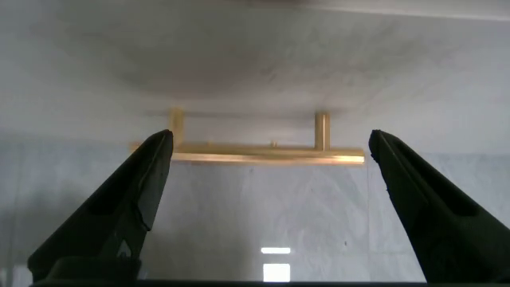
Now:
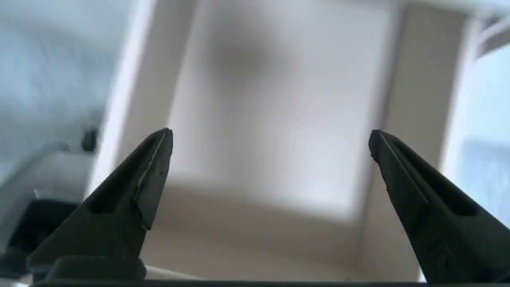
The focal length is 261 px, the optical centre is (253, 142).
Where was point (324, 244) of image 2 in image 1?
out of view
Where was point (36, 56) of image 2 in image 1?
out of view
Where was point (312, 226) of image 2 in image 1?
out of view
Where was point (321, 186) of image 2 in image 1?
out of view
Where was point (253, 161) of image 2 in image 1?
out of view
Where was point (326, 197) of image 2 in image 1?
out of view
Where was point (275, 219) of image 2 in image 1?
out of view
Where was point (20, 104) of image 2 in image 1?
out of view
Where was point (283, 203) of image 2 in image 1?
out of view
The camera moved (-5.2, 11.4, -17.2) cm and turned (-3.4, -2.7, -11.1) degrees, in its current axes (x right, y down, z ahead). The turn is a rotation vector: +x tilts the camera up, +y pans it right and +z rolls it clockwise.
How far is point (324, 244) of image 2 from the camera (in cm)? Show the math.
Match in image 1: out of view, so can't triangulate
Estimated depth ≈ 38.7 cm
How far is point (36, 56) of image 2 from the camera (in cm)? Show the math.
Match in image 1: out of view, so can't triangulate
Estimated depth ≈ 74.6 cm
